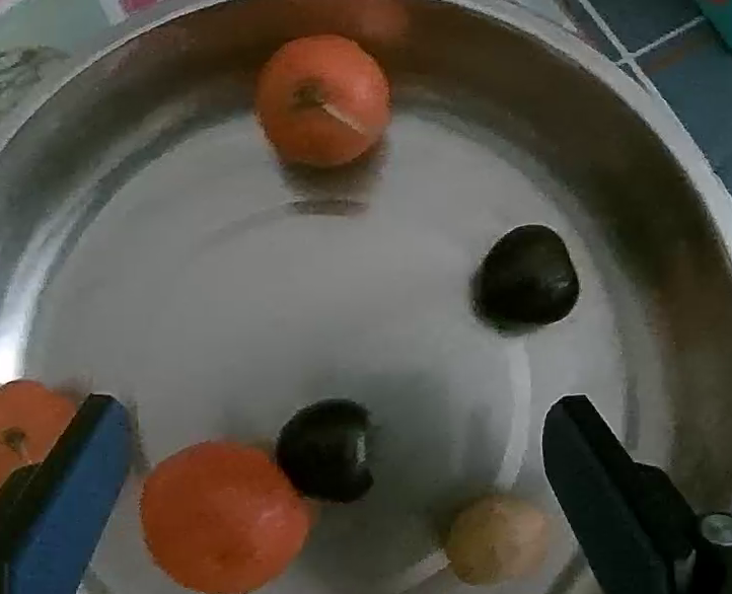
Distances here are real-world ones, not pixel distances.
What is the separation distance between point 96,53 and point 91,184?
4.1cm

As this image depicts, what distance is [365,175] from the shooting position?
7.20 inches

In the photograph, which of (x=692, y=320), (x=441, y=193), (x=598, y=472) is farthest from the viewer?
(x=441, y=193)

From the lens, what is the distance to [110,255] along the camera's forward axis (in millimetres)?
178

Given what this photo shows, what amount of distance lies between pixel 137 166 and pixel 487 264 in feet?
0.36

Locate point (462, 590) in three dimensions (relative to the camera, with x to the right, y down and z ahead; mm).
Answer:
(28, 83, 160)

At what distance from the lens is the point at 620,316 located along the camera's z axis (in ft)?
0.56

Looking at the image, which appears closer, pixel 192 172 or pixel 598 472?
pixel 598 472

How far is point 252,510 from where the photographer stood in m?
0.13

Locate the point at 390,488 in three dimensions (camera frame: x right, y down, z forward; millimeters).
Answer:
(7, 53, 167)

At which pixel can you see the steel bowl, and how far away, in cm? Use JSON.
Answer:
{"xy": [691, 171], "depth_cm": 14.7}

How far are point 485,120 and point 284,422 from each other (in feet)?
0.34

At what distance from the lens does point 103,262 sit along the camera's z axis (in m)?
0.18

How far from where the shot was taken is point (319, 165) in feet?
0.56

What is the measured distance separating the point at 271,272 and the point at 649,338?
0.11 metres

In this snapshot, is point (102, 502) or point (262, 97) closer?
point (102, 502)

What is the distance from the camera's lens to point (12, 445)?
139 mm

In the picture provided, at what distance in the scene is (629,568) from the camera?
0.251 ft
